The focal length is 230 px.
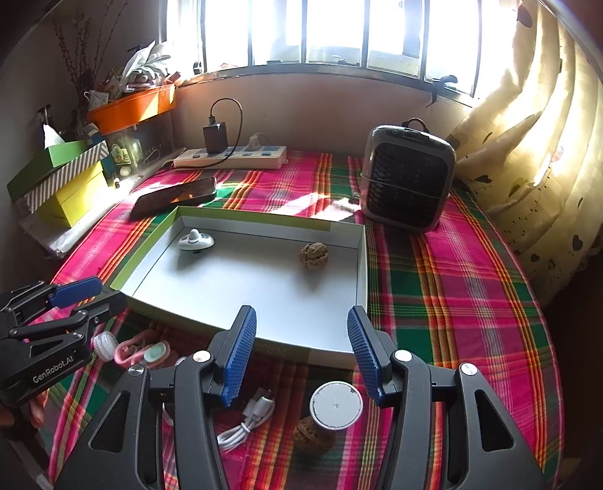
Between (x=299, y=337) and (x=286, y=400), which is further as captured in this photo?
(x=299, y=337)

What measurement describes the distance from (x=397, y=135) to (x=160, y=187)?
16.88 inches

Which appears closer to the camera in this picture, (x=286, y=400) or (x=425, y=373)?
(x=425, y=373)

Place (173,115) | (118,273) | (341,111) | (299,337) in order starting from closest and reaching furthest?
(299,337) < (118,273) < (341,111) < (173,115)

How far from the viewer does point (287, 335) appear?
0.189 meters

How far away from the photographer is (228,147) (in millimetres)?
473

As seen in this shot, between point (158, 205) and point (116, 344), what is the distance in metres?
0.240

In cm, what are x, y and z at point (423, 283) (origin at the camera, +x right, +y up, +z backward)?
(13.8, -3.4, -23.2)

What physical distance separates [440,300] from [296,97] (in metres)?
0.508

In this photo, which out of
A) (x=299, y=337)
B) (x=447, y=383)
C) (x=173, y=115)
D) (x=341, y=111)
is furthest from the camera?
(x=173, y=115)

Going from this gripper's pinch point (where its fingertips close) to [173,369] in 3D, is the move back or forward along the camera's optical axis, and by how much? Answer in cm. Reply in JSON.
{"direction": "back", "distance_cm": 5.9}

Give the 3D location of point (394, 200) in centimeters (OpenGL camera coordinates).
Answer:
(11.8, 6.5, -27.0)

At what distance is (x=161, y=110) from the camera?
434 mm

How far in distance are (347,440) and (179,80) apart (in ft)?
2.564

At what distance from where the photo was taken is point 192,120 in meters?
0.539

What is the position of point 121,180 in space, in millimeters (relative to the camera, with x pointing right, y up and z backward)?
(-460, 185, -445)

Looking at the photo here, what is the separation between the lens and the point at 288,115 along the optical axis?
49.2 cm

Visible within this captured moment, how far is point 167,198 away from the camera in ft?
1.113

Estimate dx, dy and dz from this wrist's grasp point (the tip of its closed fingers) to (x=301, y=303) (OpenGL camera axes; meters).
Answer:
(0.000, -0.011, -0.083)

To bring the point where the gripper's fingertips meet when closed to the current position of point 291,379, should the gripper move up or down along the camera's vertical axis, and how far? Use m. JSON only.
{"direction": "down", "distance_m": 0.062}

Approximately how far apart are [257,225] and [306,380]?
0.585ft

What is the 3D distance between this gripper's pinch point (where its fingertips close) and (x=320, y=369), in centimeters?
7.0

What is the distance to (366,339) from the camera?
0.292 ft

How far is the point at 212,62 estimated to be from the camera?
0.439 meters

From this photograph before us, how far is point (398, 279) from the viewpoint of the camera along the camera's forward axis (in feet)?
0.777

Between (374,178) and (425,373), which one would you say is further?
(374,178)

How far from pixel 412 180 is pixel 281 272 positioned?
187 millimetres
